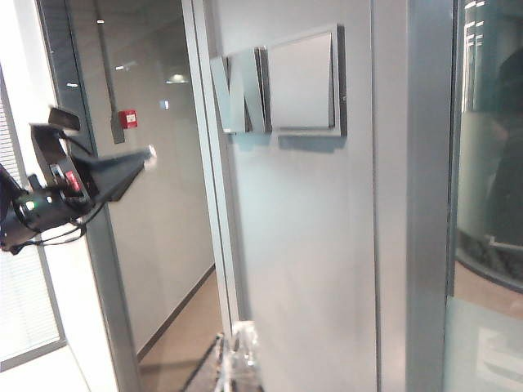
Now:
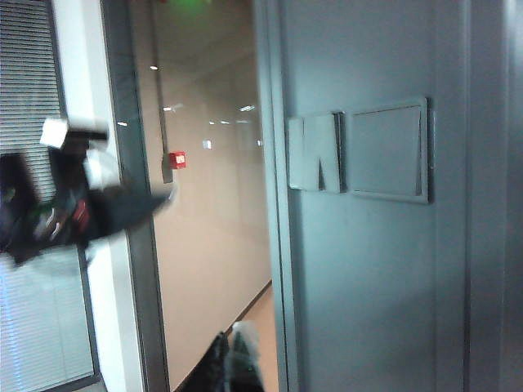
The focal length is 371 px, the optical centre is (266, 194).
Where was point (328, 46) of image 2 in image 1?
out of view
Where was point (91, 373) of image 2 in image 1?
[57, 339]
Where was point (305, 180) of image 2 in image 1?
[233, 122]
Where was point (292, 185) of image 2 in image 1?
[223, 130]
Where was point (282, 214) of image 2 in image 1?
[215, 161]
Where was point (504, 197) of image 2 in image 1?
[406, 121]
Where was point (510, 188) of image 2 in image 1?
[411, 112]
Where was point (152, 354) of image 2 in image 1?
[115, 317]
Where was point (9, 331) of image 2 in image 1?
out of view
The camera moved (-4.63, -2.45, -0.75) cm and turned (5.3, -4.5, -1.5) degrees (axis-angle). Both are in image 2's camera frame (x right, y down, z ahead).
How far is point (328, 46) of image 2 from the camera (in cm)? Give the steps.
Match in image 1: out of view, so can't triangulate
Depth ≈ 37.0 cm
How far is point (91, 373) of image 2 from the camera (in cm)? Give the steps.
Match in image 1: (57, 339)
Lens distortion: small
With the camera's turn undone = (57, 339) rotated by (-5.3, 4.5, 1.5) degrees = (82, 368)
Shift in x = 82 - 91 = -9 px, too small to triangulate
Depth ≈ 167.7 cm
